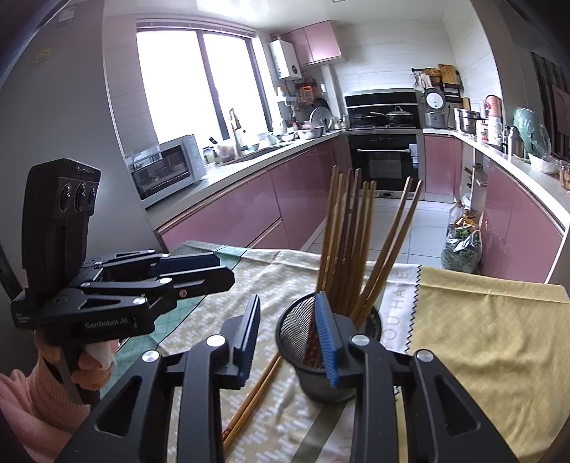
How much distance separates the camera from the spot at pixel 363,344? 7.5 centimetres.
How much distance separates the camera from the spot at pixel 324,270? 19.6 centimetres.
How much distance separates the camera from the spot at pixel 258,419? 18.3 centimetres.
